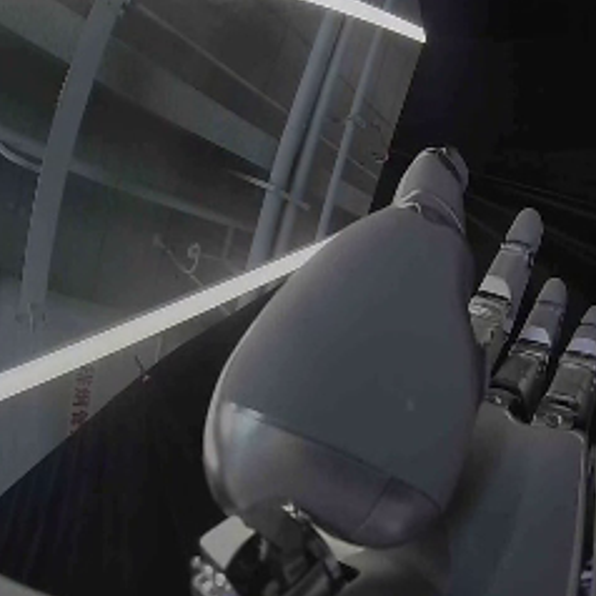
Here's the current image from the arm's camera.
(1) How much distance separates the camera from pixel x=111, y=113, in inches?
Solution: Somewhere near 80.6 inches.
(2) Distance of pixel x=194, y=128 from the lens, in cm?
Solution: Approximately 226.5 centimetres.
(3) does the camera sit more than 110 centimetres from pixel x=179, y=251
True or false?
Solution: true
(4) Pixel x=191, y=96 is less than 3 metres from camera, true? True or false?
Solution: true
